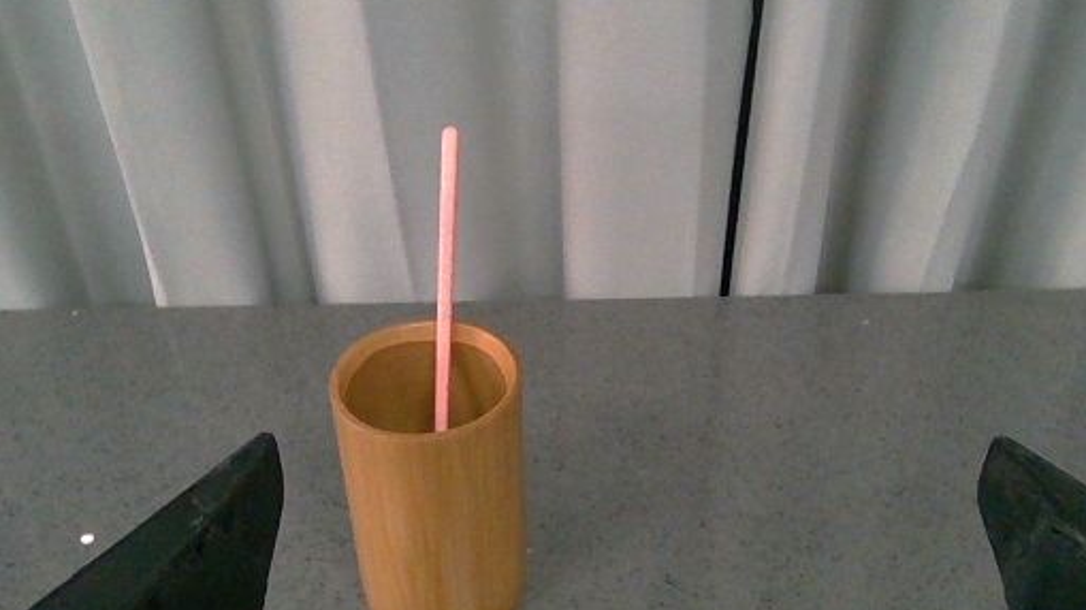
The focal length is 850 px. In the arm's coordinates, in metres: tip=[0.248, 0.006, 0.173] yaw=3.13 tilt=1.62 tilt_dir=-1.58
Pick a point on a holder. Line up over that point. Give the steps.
Holder: at (434, 525)
Spot straight below the gripper: below the image
Offset right in the image ≈ -0.060 m
Offset up in the image ≈ 0.186 m
Image right, in the arm's axes = (cos(yaw), sin(yaw)) = (cos(3.13), sin(3.13)) = (-1.000, 0.012)
Image up, in the arm's axes = (-sin(yaw), cos(yaw)) = (-0.012, -1.000)
Move = offset right × image right + offset up × image up = -0.060 × (-1.000, 0.012) + 0.186 × (-0.012, -1.000) = (0.058, -0.187) m
Goal = tip + move = (0.248, 0.006) + (0.058, -0.187) = (0.306, -0.181) m
Length of the move = √(0.058² + (-0.187)²) = 0.196 m
Lined up to begin with (within 0.02 m)? 0.196 ≥ 0.02, so no
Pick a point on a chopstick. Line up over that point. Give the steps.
Chopstick: at (446, 282)
Spot straight below the gripper: below the image
Offset right in the image ≈ -0.057 m
Offset up in the image ≈ 0.268 m
Image right, in the arm's axes = (cos(yaw), sin(yaw)) = (cos(3.13), sin(3.13)) = (-1.000, 0.012)
Image up, in the arm's axes = (-sin(yaw), cos(yaw)) = (-0.012, -1.000)
Move = offset right × image right + offset up × image up = -0.057 × (-1.000, 0.012) + 0.268 × (-0.012, -1.000) = (0.054, -0.269) m
Goal = tip + move = (0.248, 0.006) + (0.054, -0.269) = (0.302, -0.263) m
Length of the move = √(0.054² + (-0.269)²) = 0.274 m
Lined up to begin with (within 0.02 m)? 0.274 ≥ 0.02, so no
